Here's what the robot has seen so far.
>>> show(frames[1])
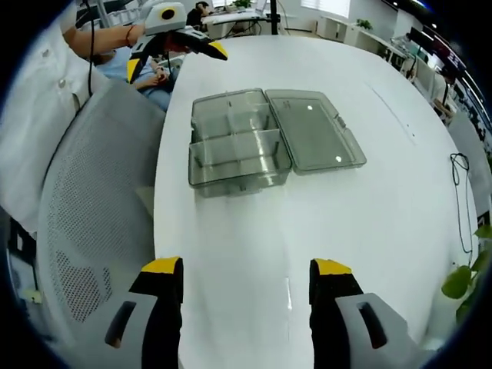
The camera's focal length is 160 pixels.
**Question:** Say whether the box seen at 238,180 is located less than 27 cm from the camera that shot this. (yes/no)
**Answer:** yes

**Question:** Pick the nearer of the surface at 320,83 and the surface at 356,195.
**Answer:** The surface at 356,195 is closest.

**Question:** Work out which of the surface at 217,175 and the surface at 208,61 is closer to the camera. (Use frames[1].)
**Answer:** Pretty sure it's the surface at 217,175.

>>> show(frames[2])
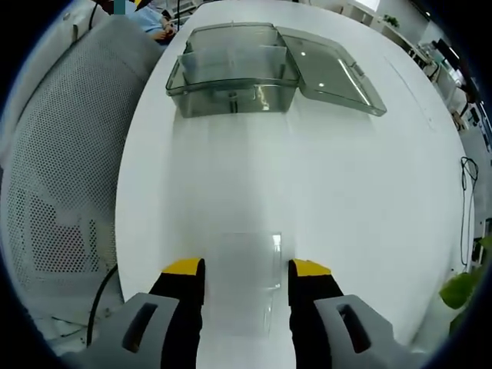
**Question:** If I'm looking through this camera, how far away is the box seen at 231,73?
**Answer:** I'd say 15.1 cm.

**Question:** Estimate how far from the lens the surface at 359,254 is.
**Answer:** Roughly 11.8 cm.

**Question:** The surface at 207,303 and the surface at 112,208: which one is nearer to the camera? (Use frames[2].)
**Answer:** It's the surface at 207,303.

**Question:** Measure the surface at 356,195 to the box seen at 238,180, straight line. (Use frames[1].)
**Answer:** Straight line: 17.0 cm.

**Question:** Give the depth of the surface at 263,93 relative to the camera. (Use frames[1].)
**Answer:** That's 23.0 cm.

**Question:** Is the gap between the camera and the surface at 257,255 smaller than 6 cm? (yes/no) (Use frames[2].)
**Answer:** no

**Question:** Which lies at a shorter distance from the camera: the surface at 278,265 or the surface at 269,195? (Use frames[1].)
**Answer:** The surface at 278,265 is nearer the lens.

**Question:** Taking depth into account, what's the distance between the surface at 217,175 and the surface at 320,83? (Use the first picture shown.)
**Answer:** Approximately 33.8 cm.

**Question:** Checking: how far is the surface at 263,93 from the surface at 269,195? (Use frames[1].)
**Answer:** The distance is about 16.3 cm.

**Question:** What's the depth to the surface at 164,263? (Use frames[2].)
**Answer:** That's 12.0 cm.

